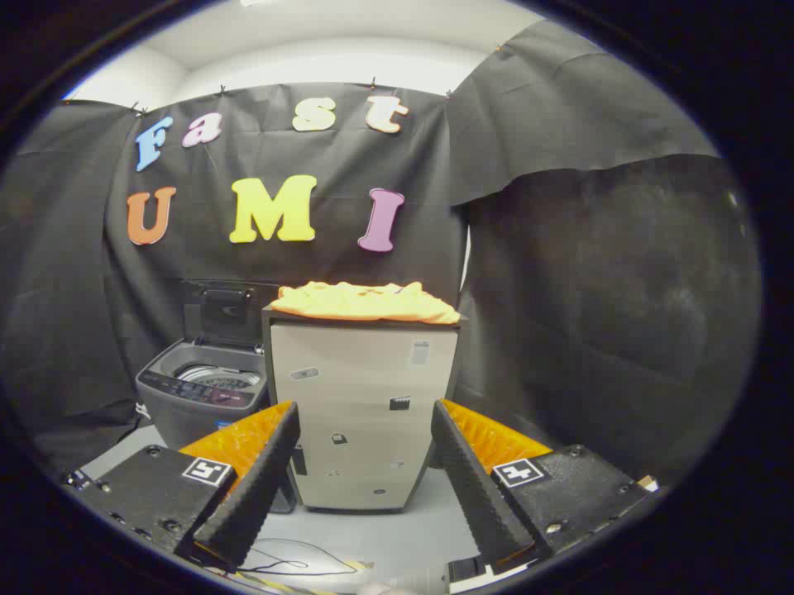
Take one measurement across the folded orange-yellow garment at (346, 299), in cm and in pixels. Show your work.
Actual size ≈ 36.6 cm
Edges: (277, 297), (449, 304)
Apparent size = √((449 - 277)² + (304 - 297)²) = 172 px
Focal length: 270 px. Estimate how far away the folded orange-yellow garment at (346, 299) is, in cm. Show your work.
Distance = focal length · actual size / apparent size = 270 · 36.6 / 172 = 57.5 cm
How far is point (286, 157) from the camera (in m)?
0.922
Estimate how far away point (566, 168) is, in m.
0.420
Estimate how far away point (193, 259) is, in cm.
97.3
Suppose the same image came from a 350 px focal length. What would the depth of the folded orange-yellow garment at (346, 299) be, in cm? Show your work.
Distance = focal length · actual size / apparent size = 350 · 36.6 / 172 = 74.5 cm
